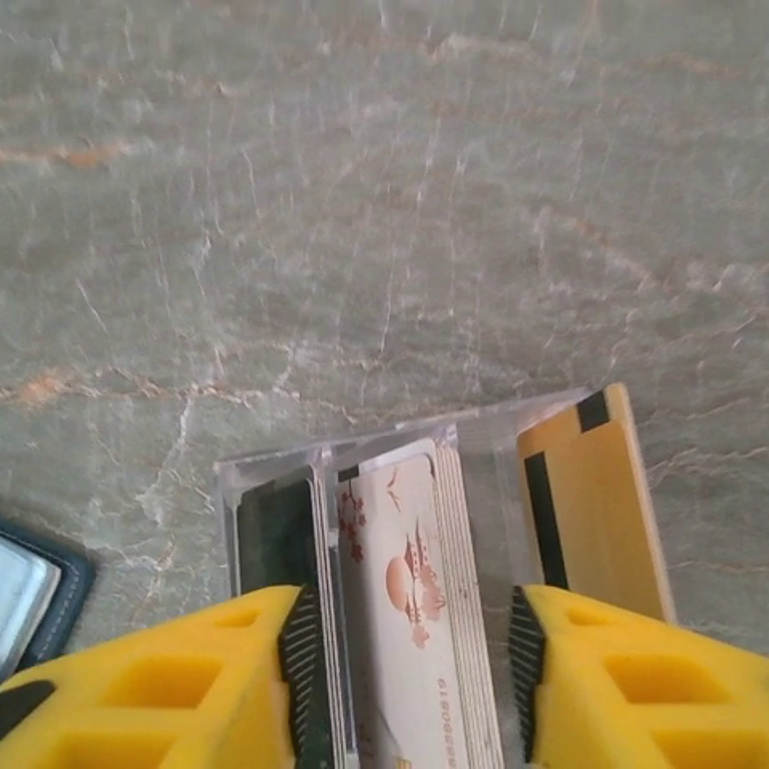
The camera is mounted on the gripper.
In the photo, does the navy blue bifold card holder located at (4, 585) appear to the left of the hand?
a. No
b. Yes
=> b
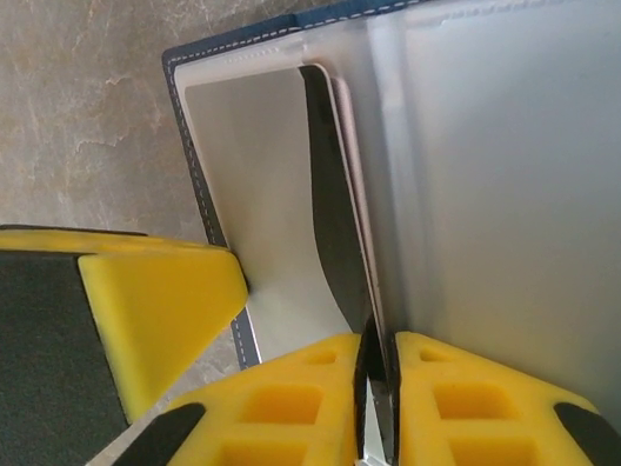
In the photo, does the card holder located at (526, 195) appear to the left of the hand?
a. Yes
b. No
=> b
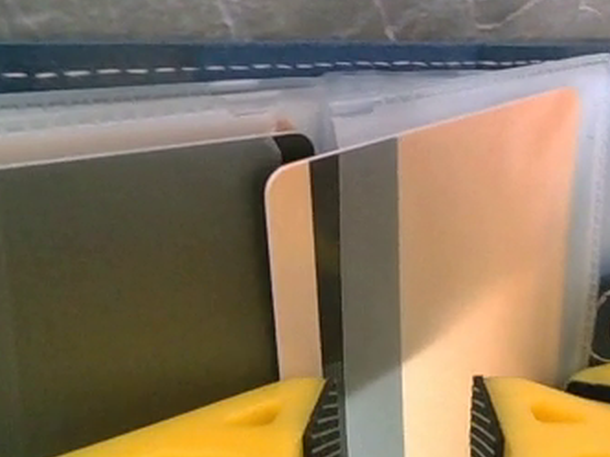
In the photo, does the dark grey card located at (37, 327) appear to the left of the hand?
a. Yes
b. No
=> a
